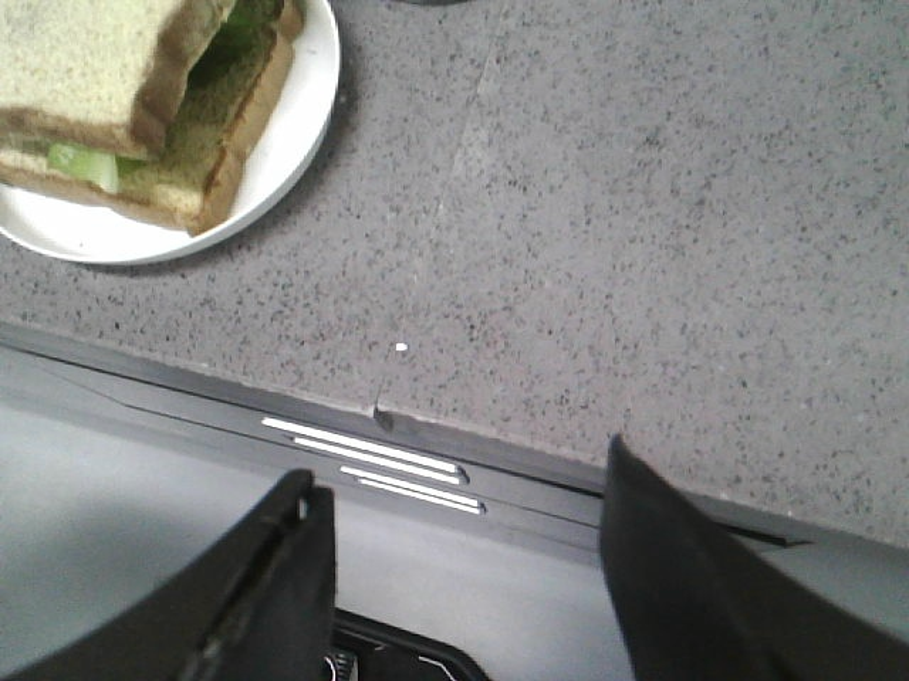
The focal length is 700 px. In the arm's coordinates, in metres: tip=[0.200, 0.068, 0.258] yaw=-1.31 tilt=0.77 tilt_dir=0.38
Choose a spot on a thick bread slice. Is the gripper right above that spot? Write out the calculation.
Thick bread slice: at (95, 70)
Spot straight below the gripper: (550, 612)
Gap right in the picture: about -0.144 m
Gap up in the picture: about 0.178 m
Picture right, in the arm's axes = (cos(yaw), sin(yaw)) = (cos(-1.31), sin(-1.31)) = (0.258, -0.966)
Picture up, in the arm's axes = (-sin(yaw), cos(yaw)) = (0.966, 0.258)
Move = gap right * picture right + gap up * picture up = -0.144 * (0.258, -0.966) + 0.178 * (0.966, 0.258) = (0.135, 0.185) m
Target = tip + move = (0.200, 0.068) + (0.135, 0.185) = (0.335, 0.253) m
Length of the move = sqrt(0.135^2 + 0.185^2) = 0.229 m
Lined up (within 0.02 m)? 0.229 >= 0.02, so no
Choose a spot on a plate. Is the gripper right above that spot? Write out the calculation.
Plate: at (64, 230)
Spot straight below the gripper: (550, 612)
Gap right in the picture: about -0.195 m
Gap up in the picture: about 0.150 m
Picture right, in the arm's axes = (cos(yaw), sin(yaw)) = (cos(-1.31), sin(-1.31)) = (0.258, -0.966)
Picture up, in the arm's axes = (-sin(yaw), cos(yaw)) = (0.966, 0.258)
Move = gap right * picture right + gap up * picture up = -0.195 * (0.258, -0.966) + 0.150 * (0.966, 0.258) = (0.095, 0.227) m
Target = tip + move = (0.200, 0.068) + (0.095, 0.227) = (0.295, 0.295) m
Length of the move = sqrt(0.095^2 + 0.227^2) = 0.246 m
Lined up (within 0.02 m)? 0.246 >= 0.02, so no
